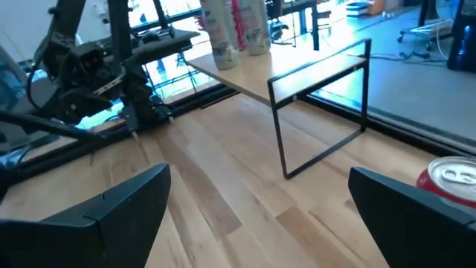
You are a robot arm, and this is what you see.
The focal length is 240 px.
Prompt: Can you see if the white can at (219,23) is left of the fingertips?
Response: yes

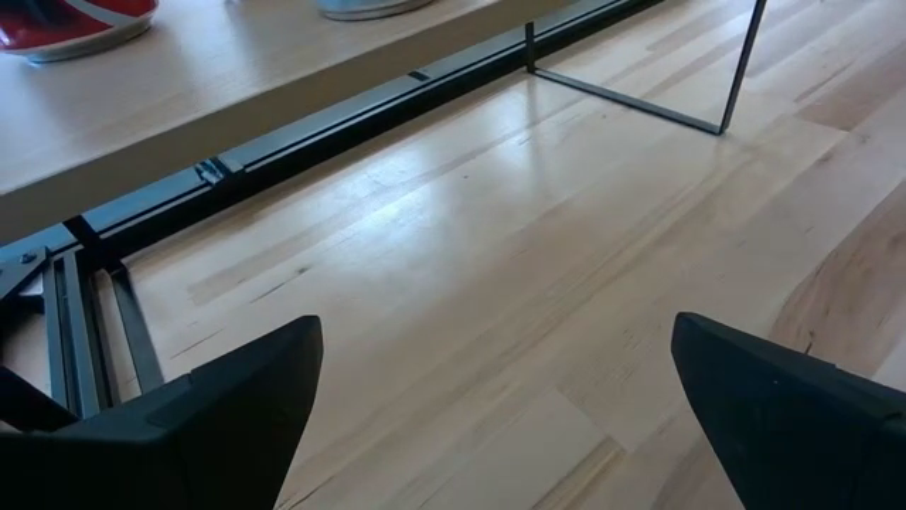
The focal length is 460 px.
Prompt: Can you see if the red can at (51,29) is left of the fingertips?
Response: yes

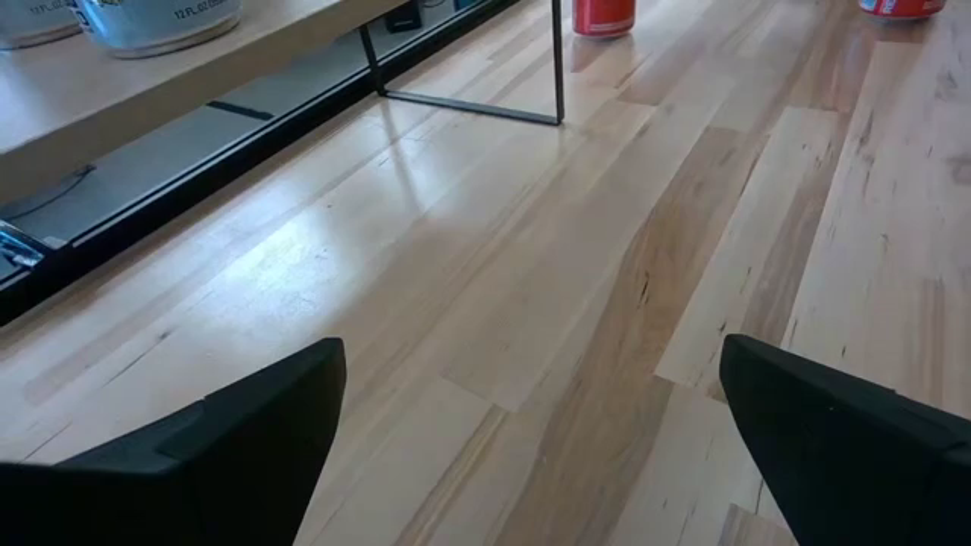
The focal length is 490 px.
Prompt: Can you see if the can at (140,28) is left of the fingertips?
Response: yes

